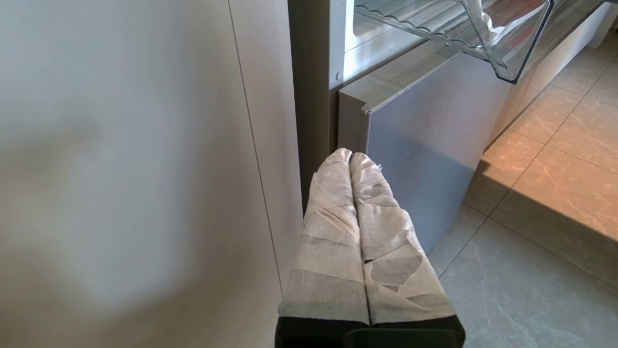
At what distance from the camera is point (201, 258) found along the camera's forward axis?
425 millimetres

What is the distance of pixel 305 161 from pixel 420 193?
1.026 feet

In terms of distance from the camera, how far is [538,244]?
118.1 cm

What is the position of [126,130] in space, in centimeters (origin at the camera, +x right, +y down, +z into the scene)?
(-14.7, -3.5, 27.6)

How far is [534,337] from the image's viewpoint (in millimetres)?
963

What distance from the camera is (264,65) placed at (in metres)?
0.338

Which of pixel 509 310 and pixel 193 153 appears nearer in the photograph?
pixel 193 153

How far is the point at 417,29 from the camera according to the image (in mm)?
425

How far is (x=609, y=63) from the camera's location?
2.078 meters

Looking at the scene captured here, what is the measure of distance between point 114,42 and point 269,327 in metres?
0.587

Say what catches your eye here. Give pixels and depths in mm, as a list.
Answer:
- cabinet panel (141, 174): 308 mm

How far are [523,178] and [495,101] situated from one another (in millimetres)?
788

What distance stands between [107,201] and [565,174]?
5.589 feet

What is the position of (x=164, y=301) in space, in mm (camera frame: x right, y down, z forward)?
(-180, 159, 422)

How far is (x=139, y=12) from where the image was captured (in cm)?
23.3

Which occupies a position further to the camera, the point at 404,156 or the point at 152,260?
the point at 404,156

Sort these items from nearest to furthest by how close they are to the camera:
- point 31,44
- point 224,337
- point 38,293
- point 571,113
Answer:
point 31,44
point 38,293
point 224,337
point 571,113

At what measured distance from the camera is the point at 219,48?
28.8 cm
